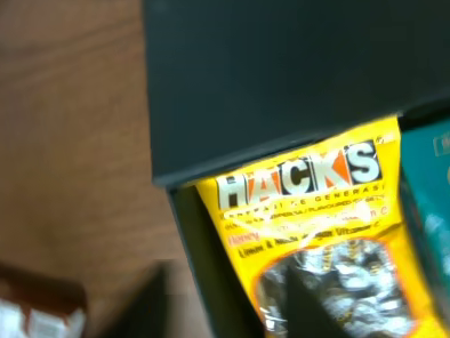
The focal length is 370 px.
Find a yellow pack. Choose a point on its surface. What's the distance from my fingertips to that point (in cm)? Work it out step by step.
Where the fingertips would meet: pixel (219, 287), depth ≈ 9.5 cm
Yellow pack: pixel (304, 208), depth ≈ 19.6 cm
Forward = object depth - fingertip depth = 19.6 - 9.5 = 10.1 cm
Right of the fingertips ≈ 4.5 cm
Down from the fingertips ≈ -0.5 cm
Distance = √(forward² + right² + down²) = √(10.1² + 4.5² + (-0.5)²) = 11.1 cm
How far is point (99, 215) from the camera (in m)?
0.29
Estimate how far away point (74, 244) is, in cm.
29.7
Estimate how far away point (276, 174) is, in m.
0.20
